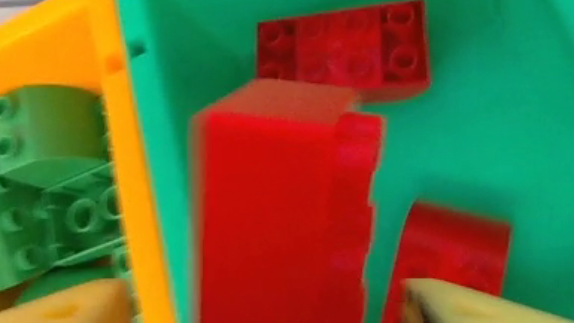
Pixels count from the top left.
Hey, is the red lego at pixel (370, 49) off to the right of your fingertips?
Yes
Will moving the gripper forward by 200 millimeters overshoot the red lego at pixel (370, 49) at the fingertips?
Yes
